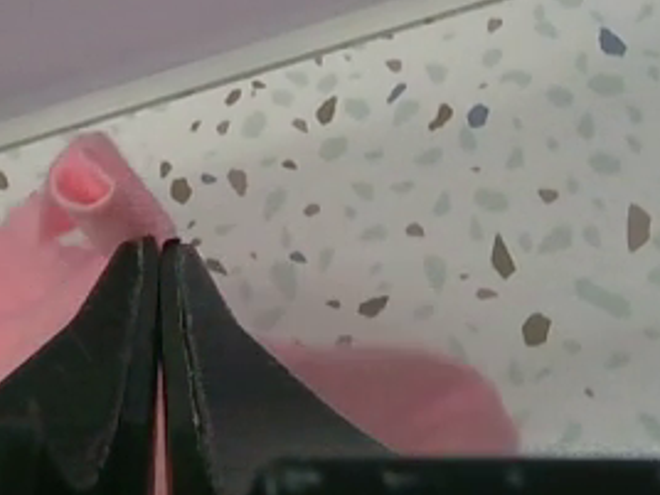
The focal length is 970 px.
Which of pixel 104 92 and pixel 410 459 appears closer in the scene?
pixel 410 459

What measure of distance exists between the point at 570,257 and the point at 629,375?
70mm

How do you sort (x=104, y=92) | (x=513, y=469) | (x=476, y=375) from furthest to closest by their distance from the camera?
(x=104, y=92) > (x=476, y=375) > (x=513, y=469)

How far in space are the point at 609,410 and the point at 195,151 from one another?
298 millimetres

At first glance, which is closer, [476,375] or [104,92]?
[476,375]

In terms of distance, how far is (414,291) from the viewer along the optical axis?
0.593m

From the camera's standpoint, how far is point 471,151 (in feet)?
2.003

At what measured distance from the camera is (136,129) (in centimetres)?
67.2

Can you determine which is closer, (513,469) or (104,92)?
(513,469)

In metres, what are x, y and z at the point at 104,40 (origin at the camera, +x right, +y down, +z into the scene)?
(-0.154, -0.142, 0.643)

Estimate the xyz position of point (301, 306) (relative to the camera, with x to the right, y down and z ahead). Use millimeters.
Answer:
(-19, 35, 607)

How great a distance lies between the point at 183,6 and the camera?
0.627 metres

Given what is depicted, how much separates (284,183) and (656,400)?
9.68 inches

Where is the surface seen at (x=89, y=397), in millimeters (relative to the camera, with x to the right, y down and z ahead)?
(-21, 13, 84)

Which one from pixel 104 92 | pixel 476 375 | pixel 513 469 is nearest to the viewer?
pixel 513 469

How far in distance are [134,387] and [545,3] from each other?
586 millimetres

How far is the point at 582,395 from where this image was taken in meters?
0.556

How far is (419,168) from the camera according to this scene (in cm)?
61.5

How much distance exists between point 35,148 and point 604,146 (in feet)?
1.265

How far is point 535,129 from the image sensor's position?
0.605 metres

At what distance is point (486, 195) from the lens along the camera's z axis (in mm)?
600

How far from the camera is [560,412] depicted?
555mm
